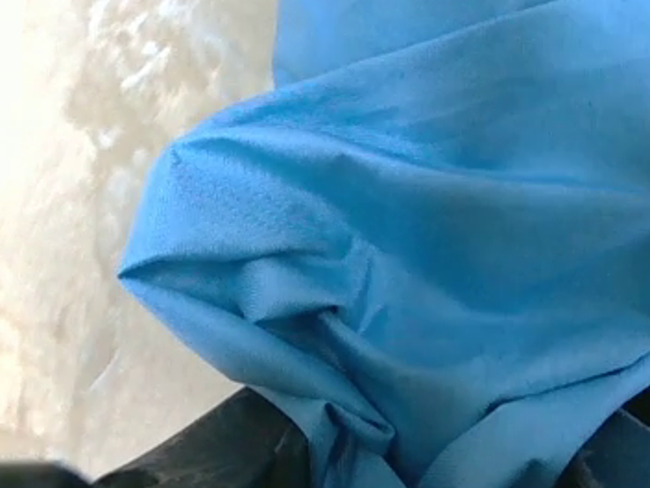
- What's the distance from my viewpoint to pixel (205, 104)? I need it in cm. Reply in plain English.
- From where the picture was taken, pixel (205, 104) is about 14.9 cm away.
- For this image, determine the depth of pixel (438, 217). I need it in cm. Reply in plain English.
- From the viewpoint of this photo, pixel (438, 217) is 8.7 cm away.
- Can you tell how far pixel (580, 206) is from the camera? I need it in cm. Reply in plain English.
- The depth of pixel (580, 206) is 8.2 cm.
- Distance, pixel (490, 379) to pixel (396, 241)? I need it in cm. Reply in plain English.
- Measured point to point, pixel (490, 379) and pixel (396, 241) are 1.9 cm apart.
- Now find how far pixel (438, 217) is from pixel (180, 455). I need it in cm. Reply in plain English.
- Measured point to point, pixel (180, 455) and pixel (438, 217) are 3.8 cm apart.
